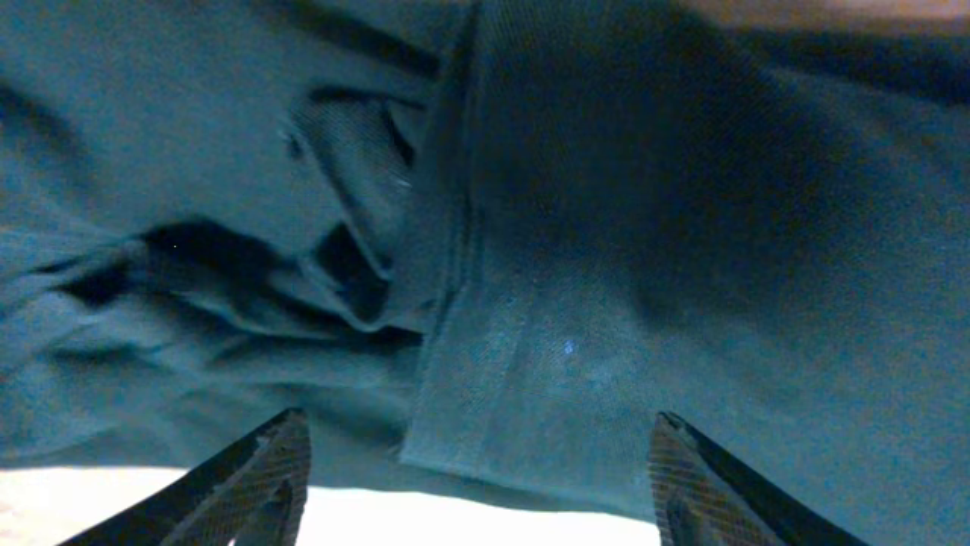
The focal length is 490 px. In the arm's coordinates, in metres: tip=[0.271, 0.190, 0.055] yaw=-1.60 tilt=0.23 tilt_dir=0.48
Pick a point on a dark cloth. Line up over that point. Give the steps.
Dark cloth: at (490, 226)
Spot straight below the gripper: (500, 353)
Offset right in the image ≈ -0.003 m
Offset up in the image ≈ 0.037 m
Image right, in the arm's axes = (cos(yaw), sin(yaw)) = (cos(-1.60), sin(-1.60)) = (-0.029, -1.000)
Image up, in the arm's axes = (-sin(yaw), cos(yaw)) = (1.000, -0.029)
Move = offset right · image right + offset up · image up = -0.003 · (-0.029, -1.000) + 0.037 · (1.000, -0.029) = (0.037, 0.002) m
Goal = tip + move = (0.271, 0.190) + (0.037, 0.002) = (0.308, 0.192) m
Length of the move = √(0.037² + 0.002²) = 0.037 m
Already lined up (within 0.02 m)? 0.037 ≥ 0.02, so no
